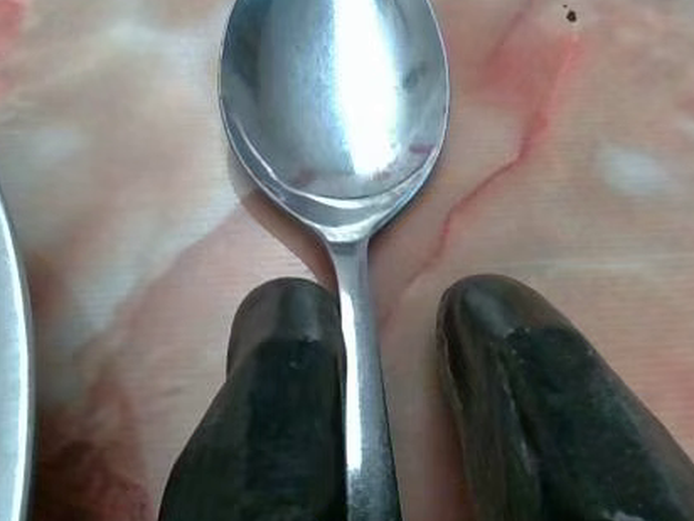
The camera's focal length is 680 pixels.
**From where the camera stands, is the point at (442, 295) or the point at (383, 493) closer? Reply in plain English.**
Going with the point at (383, 493).

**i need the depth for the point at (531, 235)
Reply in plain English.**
About 4.6 inches.

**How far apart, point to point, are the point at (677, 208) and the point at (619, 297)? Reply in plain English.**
They're about 0.9 inches apart.

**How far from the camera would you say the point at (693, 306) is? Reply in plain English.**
Approximately 4.5 inches.

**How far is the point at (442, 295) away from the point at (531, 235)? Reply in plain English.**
Estimated: 0.7 inches.

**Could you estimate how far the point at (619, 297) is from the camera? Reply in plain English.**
Depth: 4.4 inches.

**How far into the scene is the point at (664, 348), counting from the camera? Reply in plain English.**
Approximately 4.3 inches.

